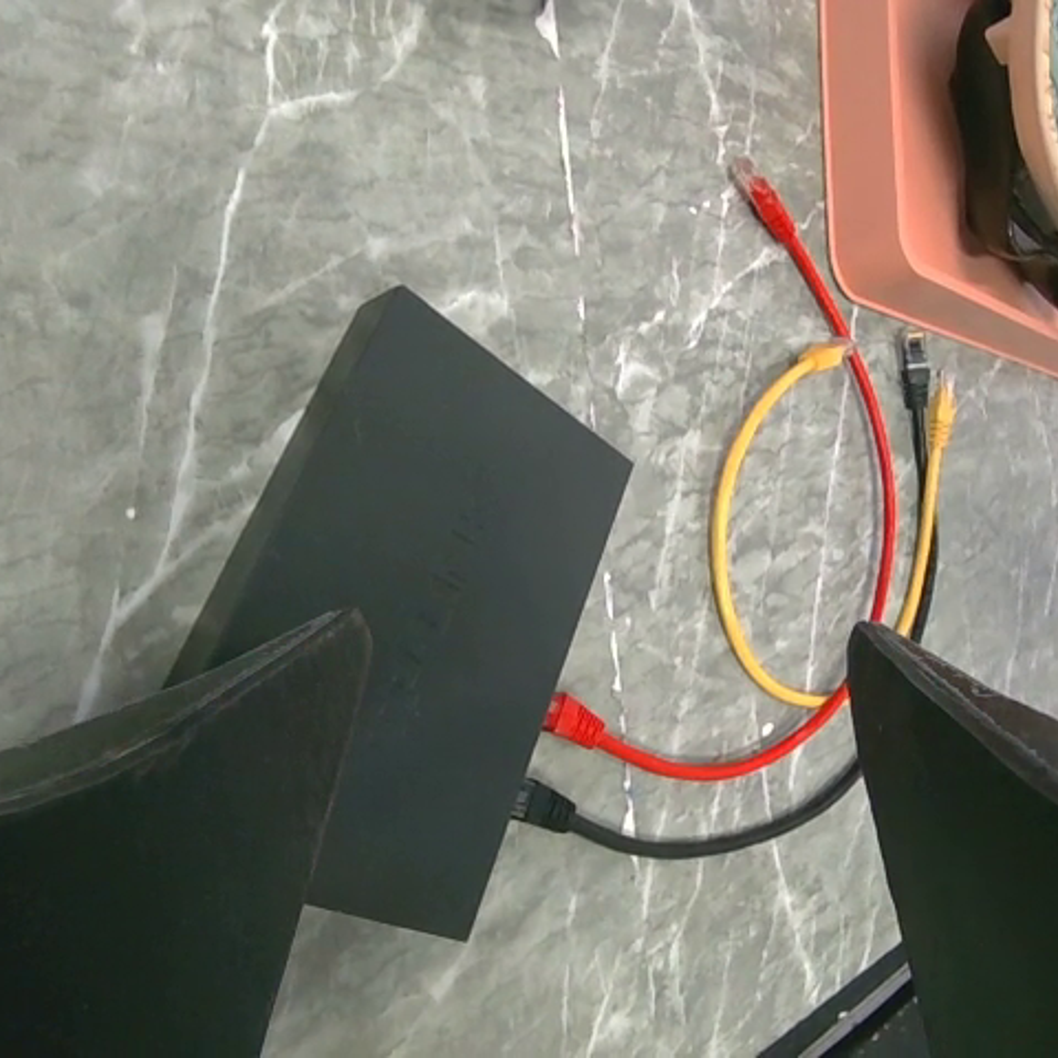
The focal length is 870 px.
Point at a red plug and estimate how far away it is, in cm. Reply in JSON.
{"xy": [754, 186], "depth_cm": 38.8}
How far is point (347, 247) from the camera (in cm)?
25.6
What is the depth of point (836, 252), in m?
0.435
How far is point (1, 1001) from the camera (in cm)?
6.9
